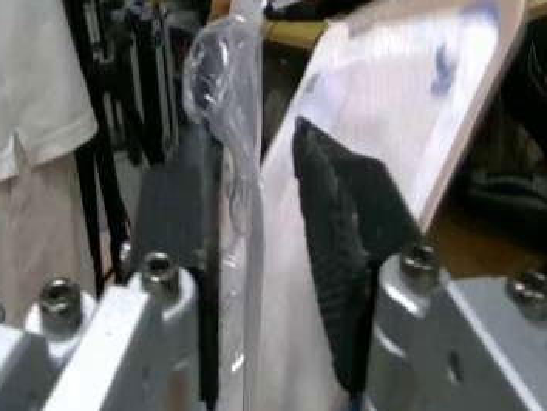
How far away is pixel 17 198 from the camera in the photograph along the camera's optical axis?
63.1 centimetres

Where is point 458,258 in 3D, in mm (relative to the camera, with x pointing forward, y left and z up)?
(1983, -671, -141)

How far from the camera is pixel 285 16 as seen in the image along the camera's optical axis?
1.802 meters

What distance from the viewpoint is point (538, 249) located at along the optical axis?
194.9 centimetres

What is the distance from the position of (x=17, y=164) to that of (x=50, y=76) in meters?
0.097

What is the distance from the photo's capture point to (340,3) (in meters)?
1.698

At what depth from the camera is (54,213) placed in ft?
2.189

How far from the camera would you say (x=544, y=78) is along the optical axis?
180.7 cm

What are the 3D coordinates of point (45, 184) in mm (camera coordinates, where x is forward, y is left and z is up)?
(648, 310, 21)

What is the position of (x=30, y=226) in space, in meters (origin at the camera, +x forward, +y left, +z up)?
(0.649, 0.332, -0.022)

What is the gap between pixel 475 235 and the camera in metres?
2.070

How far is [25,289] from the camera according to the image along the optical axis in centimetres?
66.6

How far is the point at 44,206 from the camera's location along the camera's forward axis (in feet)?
2.146
